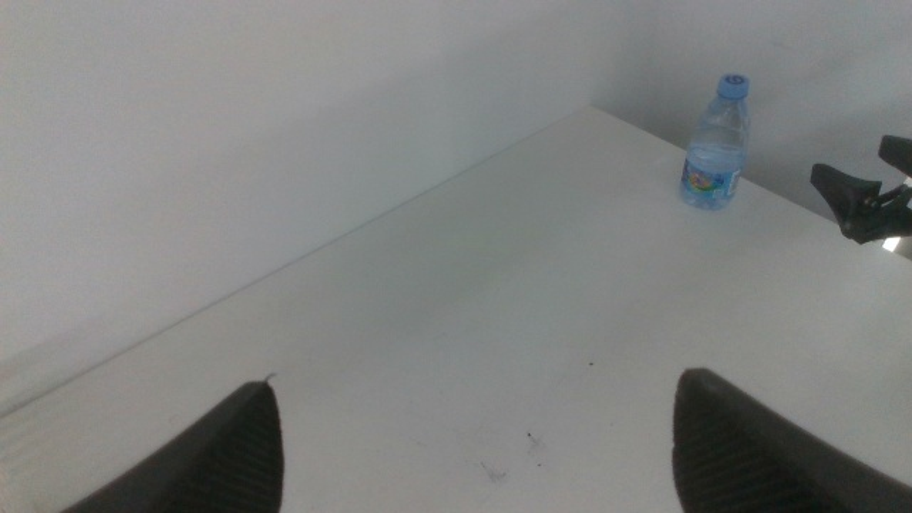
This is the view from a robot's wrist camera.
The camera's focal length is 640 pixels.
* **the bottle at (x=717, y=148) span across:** 5.8 centimeters
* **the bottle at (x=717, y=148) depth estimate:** 72.8 centimeters
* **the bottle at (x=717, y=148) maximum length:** 15.7 centimeters
